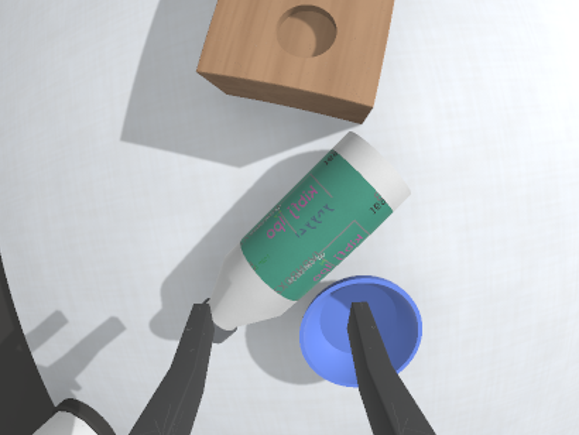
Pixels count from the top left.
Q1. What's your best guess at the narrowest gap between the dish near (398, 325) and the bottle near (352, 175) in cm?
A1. about 0.6 centimeters

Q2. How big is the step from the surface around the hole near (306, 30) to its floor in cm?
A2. about 0.8 centimeters

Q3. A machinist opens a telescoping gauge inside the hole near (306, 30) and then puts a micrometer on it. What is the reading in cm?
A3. about 3.3 centimeters

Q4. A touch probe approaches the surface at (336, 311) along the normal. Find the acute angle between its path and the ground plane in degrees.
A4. about 90°

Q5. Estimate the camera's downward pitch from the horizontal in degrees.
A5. about 80°

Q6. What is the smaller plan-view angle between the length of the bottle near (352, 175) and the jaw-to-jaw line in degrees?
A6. about 45°

